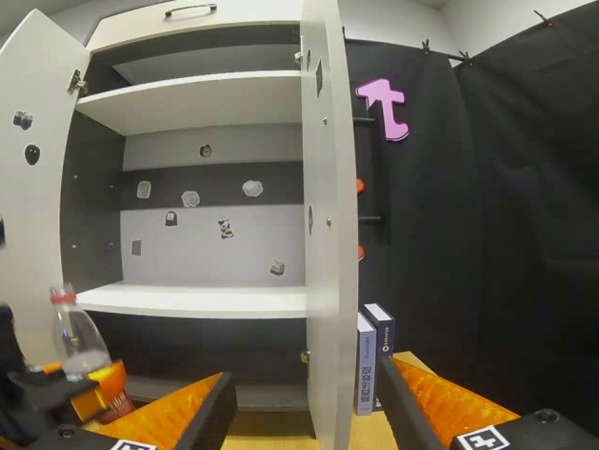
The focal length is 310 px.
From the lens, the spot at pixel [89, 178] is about 59 centimetres away.
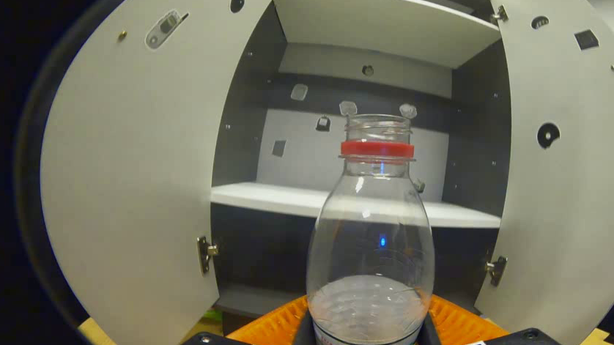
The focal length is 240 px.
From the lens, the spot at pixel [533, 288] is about 16 centimetres away.
